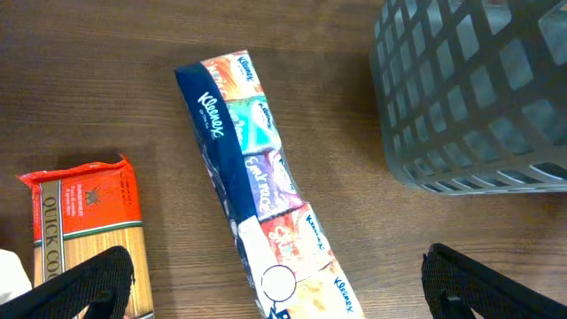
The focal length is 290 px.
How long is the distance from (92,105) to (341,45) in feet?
0.967

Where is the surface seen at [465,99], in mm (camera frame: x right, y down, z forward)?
(117, -39, 184)

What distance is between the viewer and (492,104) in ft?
0.535

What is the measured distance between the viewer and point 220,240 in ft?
0.917

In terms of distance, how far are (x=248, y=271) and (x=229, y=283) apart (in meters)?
0.051

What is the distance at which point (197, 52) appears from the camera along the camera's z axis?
33.4 centimetres

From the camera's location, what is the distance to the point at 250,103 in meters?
0.256

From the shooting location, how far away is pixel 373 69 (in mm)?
347

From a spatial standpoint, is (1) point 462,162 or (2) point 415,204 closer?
(1) point 462,162

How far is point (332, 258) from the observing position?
234mm

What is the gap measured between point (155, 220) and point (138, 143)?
81mm

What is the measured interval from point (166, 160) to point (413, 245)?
0.897 feet

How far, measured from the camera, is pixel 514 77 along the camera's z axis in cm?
14.6

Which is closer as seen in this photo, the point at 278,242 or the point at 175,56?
the point at 278,242

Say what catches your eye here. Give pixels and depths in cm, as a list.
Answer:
- long Kleenex tissue pack [257, 185]: 23.3 cm
- orange spaghetti pack [80, 213]: 23.8 cm

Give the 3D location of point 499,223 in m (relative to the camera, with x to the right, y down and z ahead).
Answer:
(0.245, 0.072, 0.324)

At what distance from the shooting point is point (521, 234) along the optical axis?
32.5 cm

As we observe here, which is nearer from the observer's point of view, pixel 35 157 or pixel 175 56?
pixel 35 157
